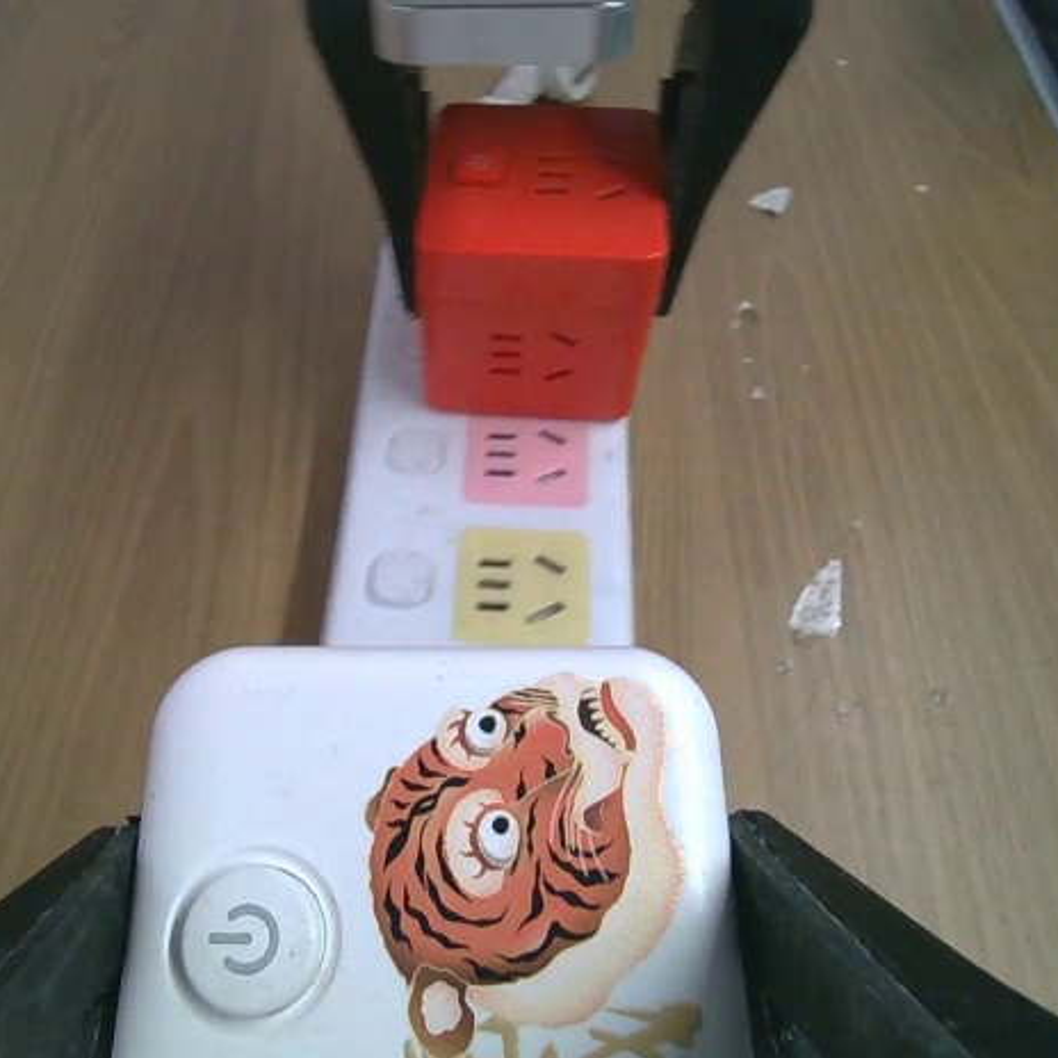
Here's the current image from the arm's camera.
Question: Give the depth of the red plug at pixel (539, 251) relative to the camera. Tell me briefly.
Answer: I'd estimate 20.7 centimeters.

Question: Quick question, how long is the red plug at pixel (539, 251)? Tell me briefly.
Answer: 8.2 centimeters or so.

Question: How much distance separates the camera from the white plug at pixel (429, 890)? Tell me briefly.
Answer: It's 7.9 centimeters away.

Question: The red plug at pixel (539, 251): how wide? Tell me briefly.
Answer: Approximately 5.8 centimeters.

